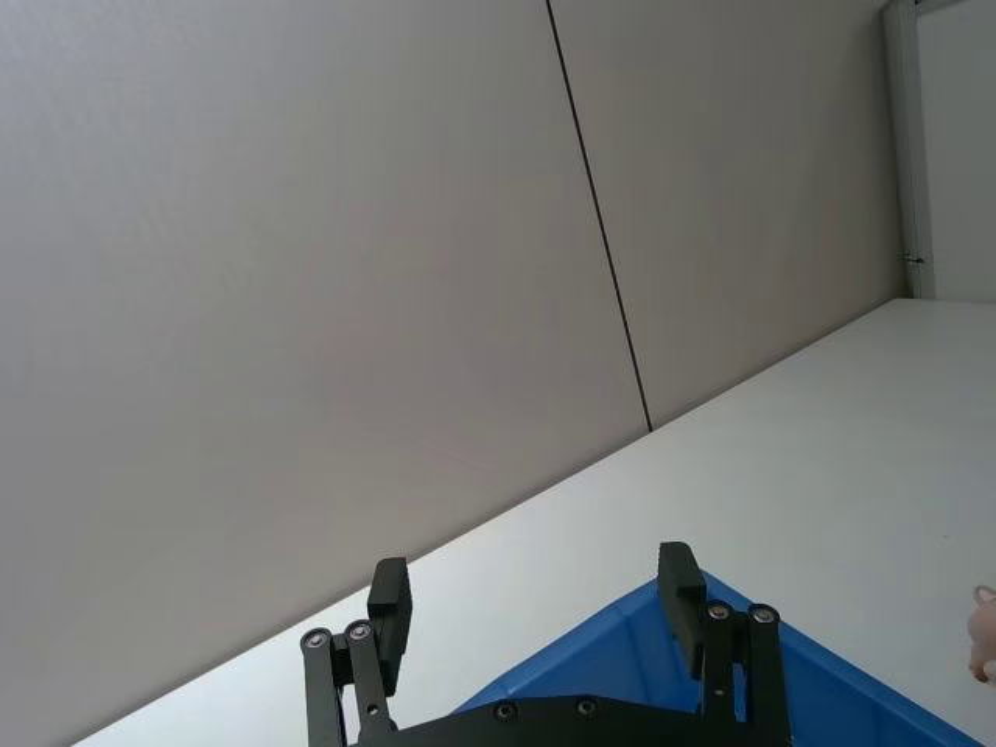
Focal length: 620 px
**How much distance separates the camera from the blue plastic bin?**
About 30.9 centimeters.

